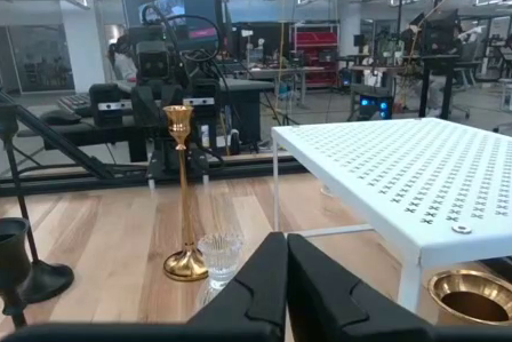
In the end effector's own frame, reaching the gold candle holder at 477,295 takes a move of 7.5 centimetres to the right, 3.2 centimetres down and 2.1 centimetres forward.
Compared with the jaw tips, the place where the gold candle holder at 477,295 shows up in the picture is lower.
